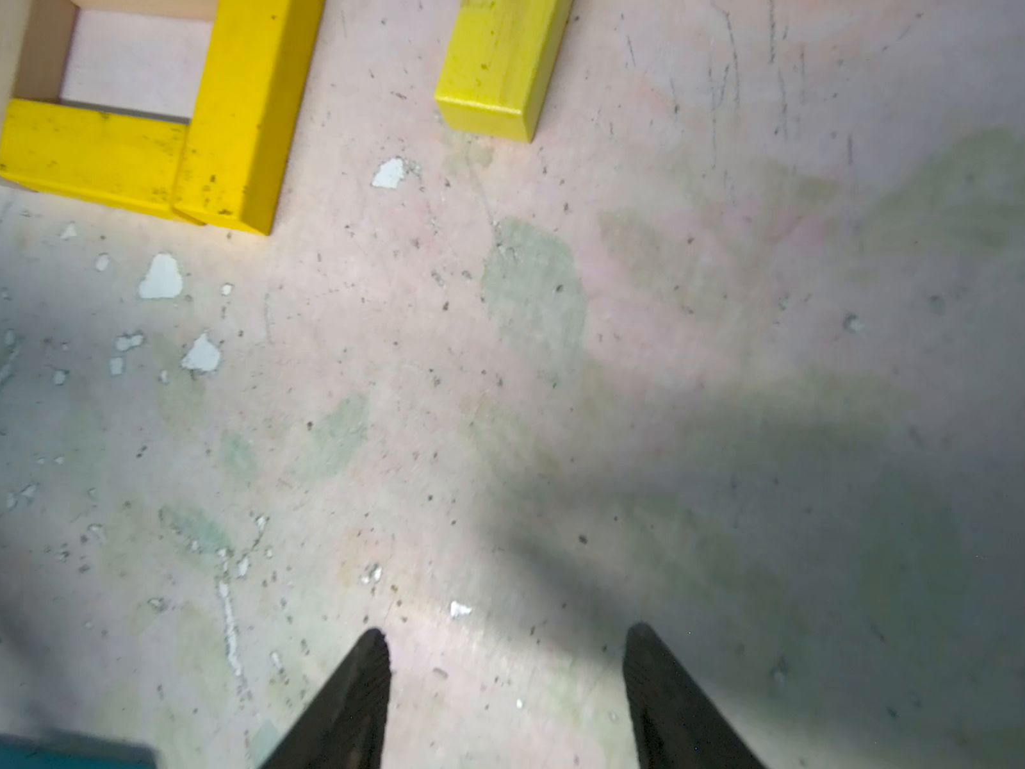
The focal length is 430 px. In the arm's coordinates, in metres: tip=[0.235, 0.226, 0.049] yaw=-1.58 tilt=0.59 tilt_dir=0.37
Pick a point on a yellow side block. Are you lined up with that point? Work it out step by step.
Yellow side block: pixel (232, 169)
Spot straight below the gripper: (529, 583)
Gap right in the picture ≈ -0.100 m
Gap up in the picture ≈ 0.126 m
Picture right, in the arm's axes = (cos(yaw), sin(yaw)) = (cos(-1.58), sin(-1.58)) = (-0.009, -1.000)
Picture up, in the arm's axes = (-sin(yaw), cos(yaw)) = (1.000, -0.009)
Move = gap right · picture right + gap up · picture up = -0.100 · (-0.009, -1.000) + 0.126 · (1.000, -0.009) = (0.127, 0.099) m
Target = tip + move = (0.235, 0.226) + (0.127, 0.099) = (0.362, 0.325) m
Distance to move = √(0.127² + 0.099²) = 0.161 m
Lined up (within 0.02 m)? 0.161 ≥ 0.02, so no
